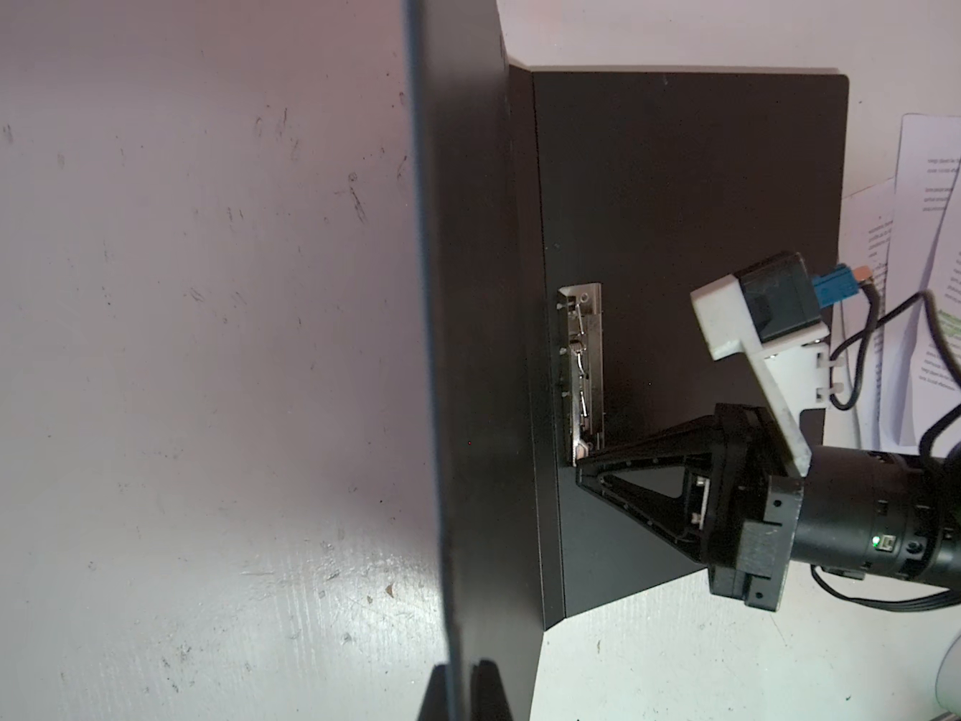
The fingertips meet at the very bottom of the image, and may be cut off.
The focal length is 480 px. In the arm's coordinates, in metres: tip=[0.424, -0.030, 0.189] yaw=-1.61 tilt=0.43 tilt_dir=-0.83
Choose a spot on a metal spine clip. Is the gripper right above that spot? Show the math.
Metal spine clip: at (582, 367)
Where the gripper would land: (342, 470)
Gap right in the image: about 0.142 m
Gap up in the image: about 0.050 m
Image right, in the arm's axes = (cos(yaw), sin(yaw)) = (cos(-1.61), sin(-1.61)) = (-0.039, -0.999)
Image up, in the arm's axes = (-sin(yaw), cos(yaw)) = (0.999, -0.039)
Move = gap right * image right + gap up * image up = 0.142 * (-0.039, -0.999) + 0.050 * (0.999, -0.039) = (0.044, -0.144) m
Goal = tip + move = (0.424, -0.030) + (0.044, -0.144) = (0.468, -0.174) m
Distance to move = sqrt(0.044^2 + (-0.144)^2) = 0.151 m
Lined up (within 0.02 m)? 0.151 >= 0.02, so no
